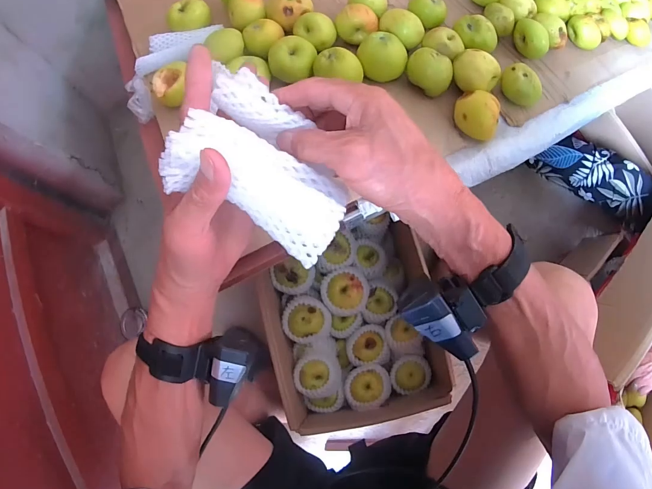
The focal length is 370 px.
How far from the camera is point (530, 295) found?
23.4cm

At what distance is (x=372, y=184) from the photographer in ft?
0.74

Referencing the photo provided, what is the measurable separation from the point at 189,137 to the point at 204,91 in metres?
0.04

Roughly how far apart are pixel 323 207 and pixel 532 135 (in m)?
0.38

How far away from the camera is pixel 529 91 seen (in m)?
0.40

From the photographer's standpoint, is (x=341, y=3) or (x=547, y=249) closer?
(x=341, y=3)

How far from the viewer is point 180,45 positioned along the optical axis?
0.48 meters

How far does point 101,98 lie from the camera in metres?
0.89

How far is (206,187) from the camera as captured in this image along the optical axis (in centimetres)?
20.7

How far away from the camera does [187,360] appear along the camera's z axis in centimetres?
28.1

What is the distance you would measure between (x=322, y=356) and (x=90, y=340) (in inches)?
18.12

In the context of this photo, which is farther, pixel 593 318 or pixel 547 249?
pixel 547 249

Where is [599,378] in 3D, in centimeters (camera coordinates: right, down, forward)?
(23.5, 10.2, 23.3)

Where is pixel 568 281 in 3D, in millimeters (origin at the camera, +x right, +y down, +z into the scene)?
(237, 29, 302)

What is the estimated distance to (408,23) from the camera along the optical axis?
1.422 feet

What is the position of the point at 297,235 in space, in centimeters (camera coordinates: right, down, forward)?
(-1.8, -0.5, 23.2)

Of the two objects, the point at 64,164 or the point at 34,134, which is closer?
the point at 34,134

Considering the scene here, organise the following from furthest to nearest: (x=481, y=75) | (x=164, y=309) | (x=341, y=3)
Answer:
(x=341, y=3)
(x=481, y=75)
(x=164, y=309)

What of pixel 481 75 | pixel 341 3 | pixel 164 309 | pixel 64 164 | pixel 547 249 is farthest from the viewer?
pixel 547 249

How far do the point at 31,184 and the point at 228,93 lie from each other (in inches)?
26.91

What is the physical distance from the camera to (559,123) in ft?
1.44

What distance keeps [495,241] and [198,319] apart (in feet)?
0.77

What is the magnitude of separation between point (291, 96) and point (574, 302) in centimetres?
30.4
